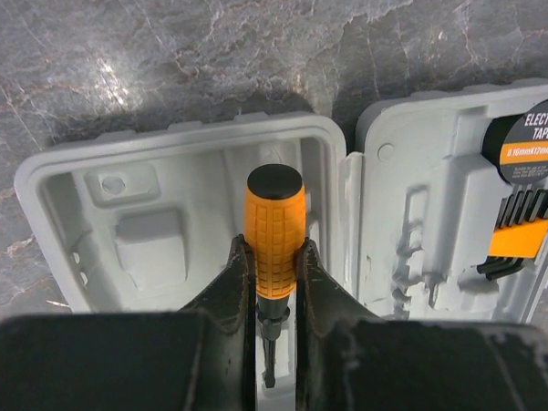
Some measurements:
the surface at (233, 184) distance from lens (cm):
16.5
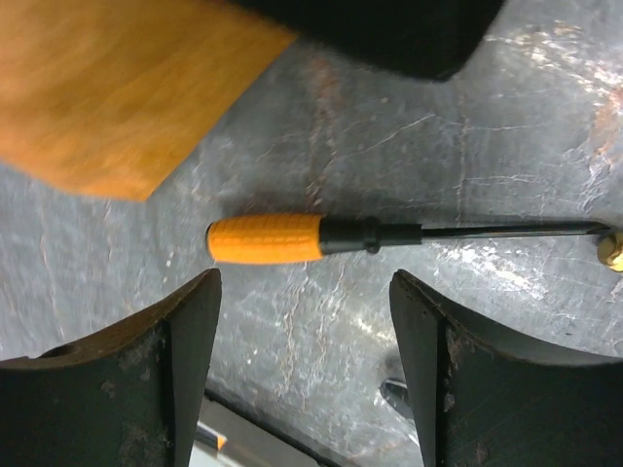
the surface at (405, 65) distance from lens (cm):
13.7
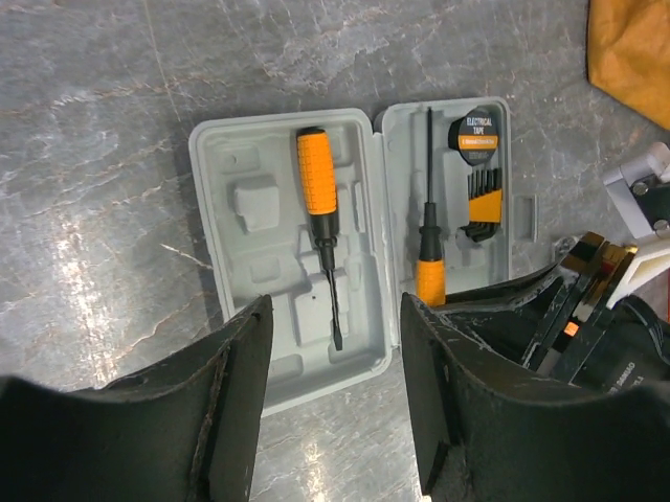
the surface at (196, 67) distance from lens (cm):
24.9
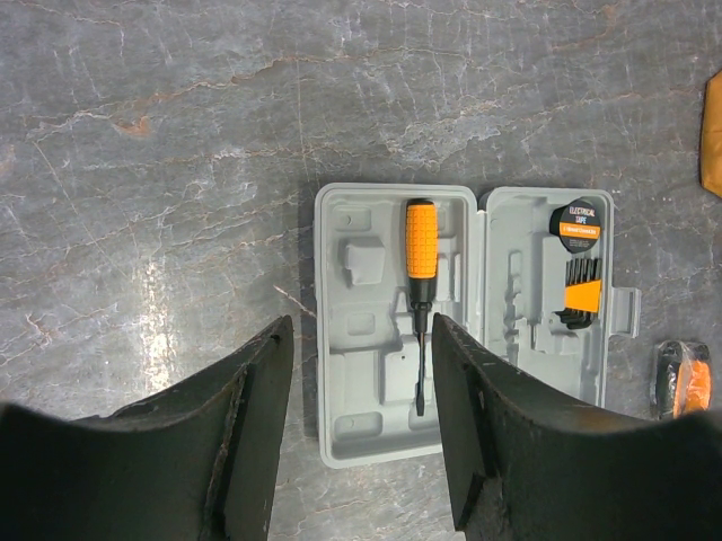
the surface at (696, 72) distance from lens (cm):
40.9
